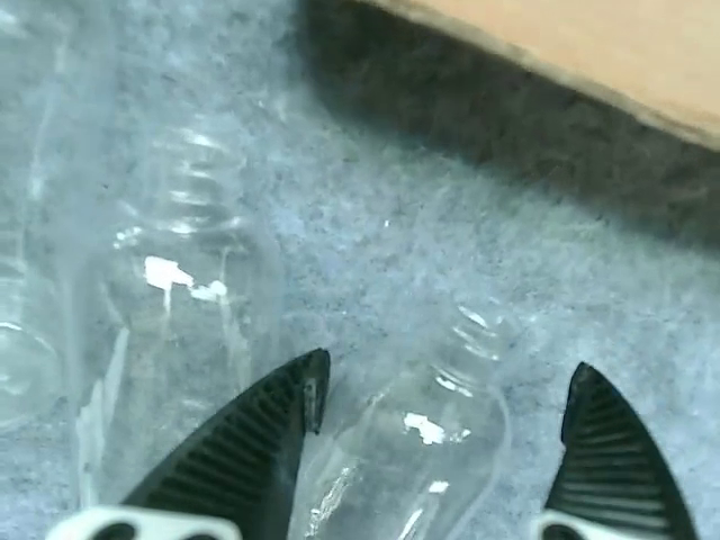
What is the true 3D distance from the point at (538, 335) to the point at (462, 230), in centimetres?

Just about 3.6 centimetres.

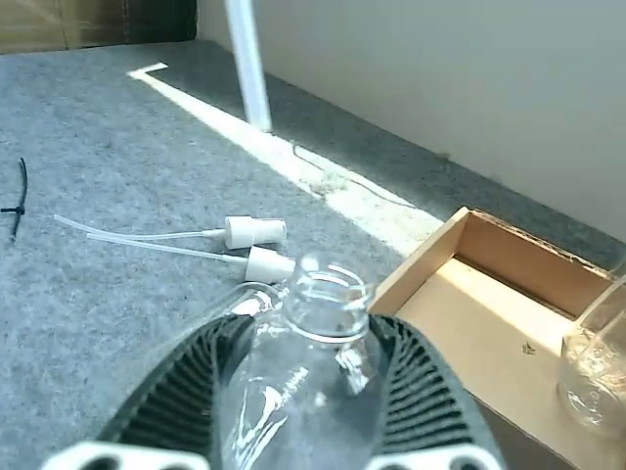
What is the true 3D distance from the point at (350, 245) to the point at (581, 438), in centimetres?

Just about 18.5 centimetres.

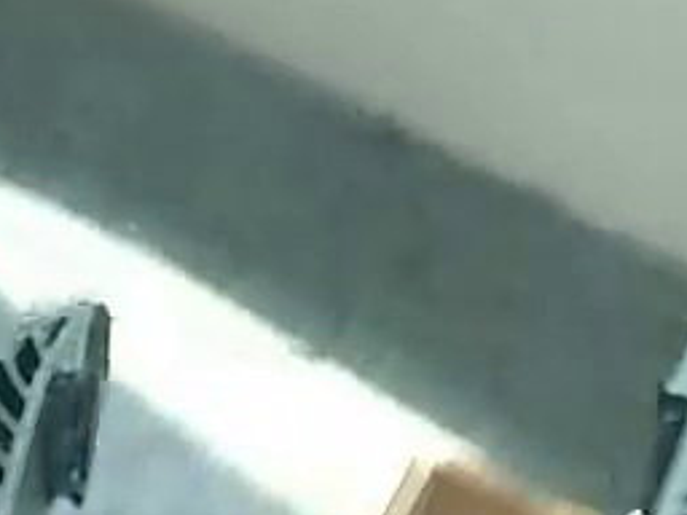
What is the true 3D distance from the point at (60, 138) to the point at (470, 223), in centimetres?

Just about 15.3 centimetres.

